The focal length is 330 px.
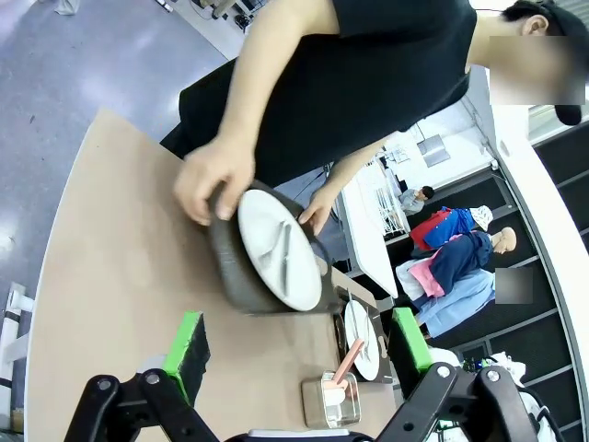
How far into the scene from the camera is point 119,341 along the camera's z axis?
0.347 metres

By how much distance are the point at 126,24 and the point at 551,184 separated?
5083 mm

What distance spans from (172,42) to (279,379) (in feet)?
8.405

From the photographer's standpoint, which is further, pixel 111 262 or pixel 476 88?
pixel 476 88

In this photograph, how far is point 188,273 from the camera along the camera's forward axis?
496 mm

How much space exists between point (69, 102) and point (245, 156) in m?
1.377

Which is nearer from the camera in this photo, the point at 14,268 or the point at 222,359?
the point at 222,359

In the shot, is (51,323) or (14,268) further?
(14,268)

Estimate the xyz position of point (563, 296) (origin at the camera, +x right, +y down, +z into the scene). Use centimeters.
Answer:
(328.5, 85.2, 304.7)

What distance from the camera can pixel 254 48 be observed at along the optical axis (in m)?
0.427

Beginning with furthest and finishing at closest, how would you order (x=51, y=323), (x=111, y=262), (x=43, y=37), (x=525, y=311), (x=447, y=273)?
(x=525, y=311) → (x=447, y=273) → (x=43, y=37) → (x=111, y=262) → (x=51, y=323)

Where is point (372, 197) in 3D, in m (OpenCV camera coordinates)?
(0.489, -0.177, 2.035)

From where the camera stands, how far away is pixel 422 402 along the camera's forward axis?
79mm

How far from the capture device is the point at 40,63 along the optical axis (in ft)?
3.718

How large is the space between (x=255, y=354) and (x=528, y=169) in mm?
4851

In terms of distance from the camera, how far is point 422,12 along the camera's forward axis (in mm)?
424

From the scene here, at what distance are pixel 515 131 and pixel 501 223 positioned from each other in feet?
4.505

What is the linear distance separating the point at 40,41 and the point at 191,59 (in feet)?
4.591

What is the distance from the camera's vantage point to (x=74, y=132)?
125.5 cm

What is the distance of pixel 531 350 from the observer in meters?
3.222

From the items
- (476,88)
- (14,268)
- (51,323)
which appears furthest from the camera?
(476,88)

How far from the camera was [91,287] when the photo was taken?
34.2 centimetres

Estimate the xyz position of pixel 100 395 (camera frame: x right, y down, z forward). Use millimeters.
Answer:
(-58, 51, 80)
